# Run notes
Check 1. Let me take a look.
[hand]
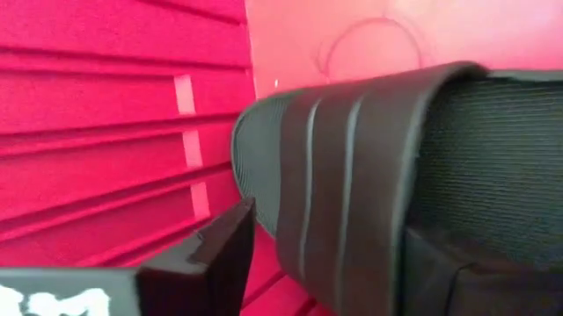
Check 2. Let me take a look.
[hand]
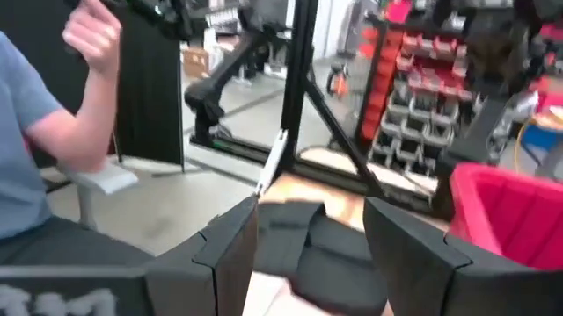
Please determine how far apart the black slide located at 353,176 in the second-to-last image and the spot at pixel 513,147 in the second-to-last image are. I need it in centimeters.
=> I'd say 5.2 centimetres.
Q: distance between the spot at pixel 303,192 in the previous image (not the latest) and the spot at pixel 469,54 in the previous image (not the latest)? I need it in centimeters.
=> It comes to 10.0 centimetres.
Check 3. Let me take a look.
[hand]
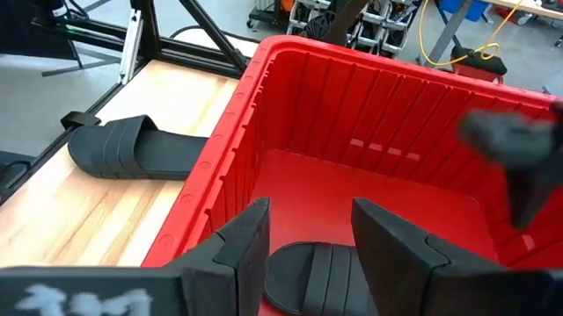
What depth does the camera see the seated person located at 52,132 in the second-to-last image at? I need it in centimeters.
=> The seated person located at 52,132 in the second-to-last image sits about 59.2 centimetres away.
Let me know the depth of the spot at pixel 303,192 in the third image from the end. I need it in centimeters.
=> Somewhere near 12.0 centimetres.
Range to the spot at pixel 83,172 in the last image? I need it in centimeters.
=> 43.4 centimetres.
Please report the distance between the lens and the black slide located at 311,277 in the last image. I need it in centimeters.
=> It's 33.4 centimetres away.
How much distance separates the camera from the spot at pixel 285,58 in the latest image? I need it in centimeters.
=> I'd estimate 38.0 centimetres.
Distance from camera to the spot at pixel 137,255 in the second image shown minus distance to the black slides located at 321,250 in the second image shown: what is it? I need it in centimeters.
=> The spot at pixel 137,255 in the second image shown is 15.9 centimetres farther back.
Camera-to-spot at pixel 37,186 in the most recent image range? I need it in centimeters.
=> Around 40.7 centimetres.
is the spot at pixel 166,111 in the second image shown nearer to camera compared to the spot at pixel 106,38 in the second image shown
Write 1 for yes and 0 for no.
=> 0
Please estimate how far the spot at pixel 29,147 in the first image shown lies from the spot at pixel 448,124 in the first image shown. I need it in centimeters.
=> Approximately 14.7 centimetres.
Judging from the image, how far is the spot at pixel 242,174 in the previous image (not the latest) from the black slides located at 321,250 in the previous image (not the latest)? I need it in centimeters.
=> Roughly 185.7 centimetres in a straight line.
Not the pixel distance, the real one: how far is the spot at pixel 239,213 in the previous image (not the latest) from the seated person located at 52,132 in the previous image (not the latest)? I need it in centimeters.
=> I get 69.1 centimetres.
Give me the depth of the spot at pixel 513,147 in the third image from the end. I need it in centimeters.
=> 9.2 centimetres or so.
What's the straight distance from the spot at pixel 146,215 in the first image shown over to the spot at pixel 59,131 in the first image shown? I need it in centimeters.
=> About 4.8 centimetres.
